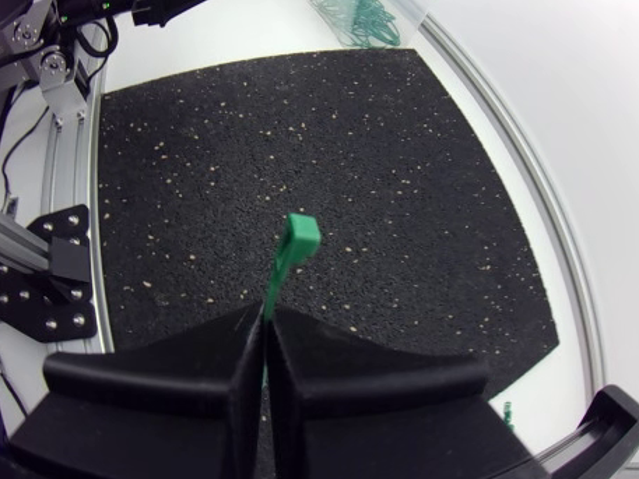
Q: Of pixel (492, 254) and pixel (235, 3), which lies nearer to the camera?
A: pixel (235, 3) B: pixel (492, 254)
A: B
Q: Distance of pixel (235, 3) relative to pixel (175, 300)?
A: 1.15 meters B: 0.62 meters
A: B
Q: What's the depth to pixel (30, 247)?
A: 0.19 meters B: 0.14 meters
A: A
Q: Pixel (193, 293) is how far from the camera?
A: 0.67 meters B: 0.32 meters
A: B
